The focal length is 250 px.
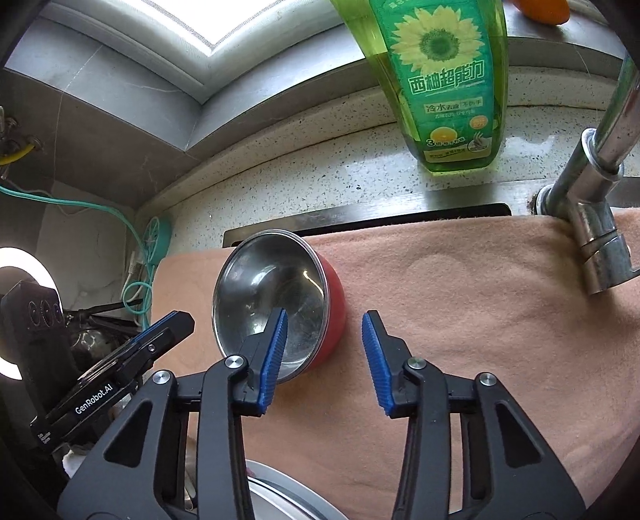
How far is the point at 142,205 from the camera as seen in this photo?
19.64 inches

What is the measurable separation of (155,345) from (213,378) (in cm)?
9.8

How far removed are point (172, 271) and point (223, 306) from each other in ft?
0.729

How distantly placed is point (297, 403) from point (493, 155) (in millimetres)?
275

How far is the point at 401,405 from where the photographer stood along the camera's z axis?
6.3 cm

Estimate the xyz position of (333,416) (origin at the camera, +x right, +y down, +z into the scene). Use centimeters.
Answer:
(1.0, 13.4, 17.1)

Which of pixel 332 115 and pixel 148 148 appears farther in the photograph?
pixel 148 148

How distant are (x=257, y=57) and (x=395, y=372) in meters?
0.386

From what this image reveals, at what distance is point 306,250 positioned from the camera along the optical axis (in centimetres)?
15.7

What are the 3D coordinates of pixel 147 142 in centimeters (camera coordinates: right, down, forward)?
(-26.2, -16.8, 27.7)

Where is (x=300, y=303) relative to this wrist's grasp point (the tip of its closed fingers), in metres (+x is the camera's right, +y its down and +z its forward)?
(-0.018, 0.005, 0.071)

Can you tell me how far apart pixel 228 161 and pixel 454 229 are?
31.2 centimetres

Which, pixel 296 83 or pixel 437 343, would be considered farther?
pixel 296 83

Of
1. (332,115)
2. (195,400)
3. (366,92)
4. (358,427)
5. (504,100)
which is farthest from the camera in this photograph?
(332,115)

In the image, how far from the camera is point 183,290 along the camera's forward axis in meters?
0.322

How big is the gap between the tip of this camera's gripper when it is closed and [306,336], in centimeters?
7.0

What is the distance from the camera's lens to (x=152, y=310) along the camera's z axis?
352 millimetres

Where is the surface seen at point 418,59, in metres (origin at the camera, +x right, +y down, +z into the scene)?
(0.051, -0.101, 0.091)

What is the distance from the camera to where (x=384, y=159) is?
0.788 ft

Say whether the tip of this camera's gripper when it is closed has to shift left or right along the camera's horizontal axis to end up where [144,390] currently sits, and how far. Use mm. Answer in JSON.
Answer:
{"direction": "left", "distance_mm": 58}

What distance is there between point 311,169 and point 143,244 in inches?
16.94

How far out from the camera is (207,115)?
31.1cm

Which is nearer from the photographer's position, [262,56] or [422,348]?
[422,348]

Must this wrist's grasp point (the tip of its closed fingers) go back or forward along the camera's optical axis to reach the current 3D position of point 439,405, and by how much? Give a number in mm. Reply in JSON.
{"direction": "back", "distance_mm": 74}

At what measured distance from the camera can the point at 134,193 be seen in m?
0.438

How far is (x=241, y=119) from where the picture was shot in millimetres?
262

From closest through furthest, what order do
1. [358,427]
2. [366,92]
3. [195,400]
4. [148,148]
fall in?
[195,400], [358,427], [366,92], [148,148]
